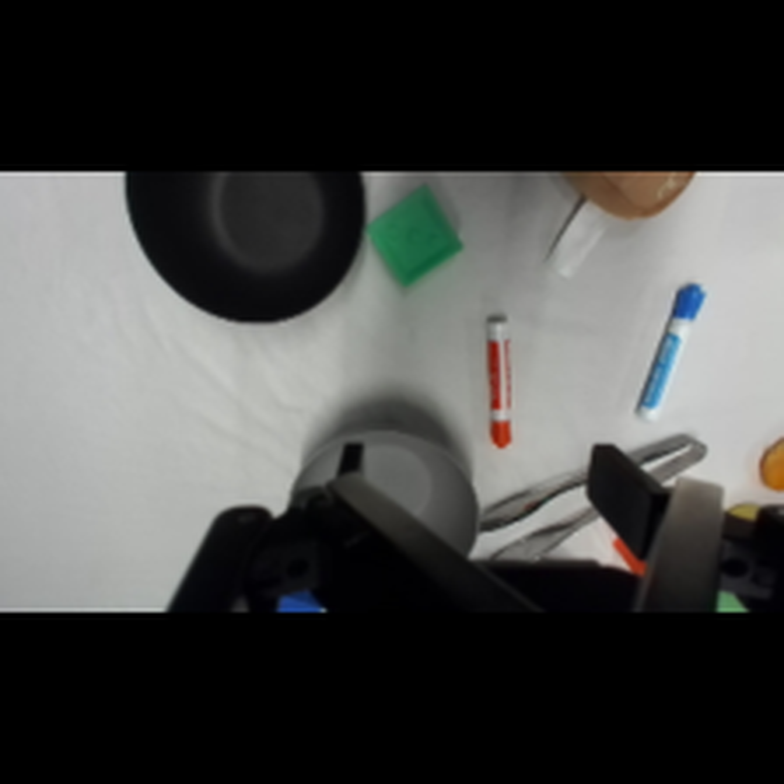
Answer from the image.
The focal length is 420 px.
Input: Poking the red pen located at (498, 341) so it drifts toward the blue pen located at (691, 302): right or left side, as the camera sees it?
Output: left
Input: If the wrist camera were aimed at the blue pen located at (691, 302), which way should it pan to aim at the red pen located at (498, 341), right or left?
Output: left
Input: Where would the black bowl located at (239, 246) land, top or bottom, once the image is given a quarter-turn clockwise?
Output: top
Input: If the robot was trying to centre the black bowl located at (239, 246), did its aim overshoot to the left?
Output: no
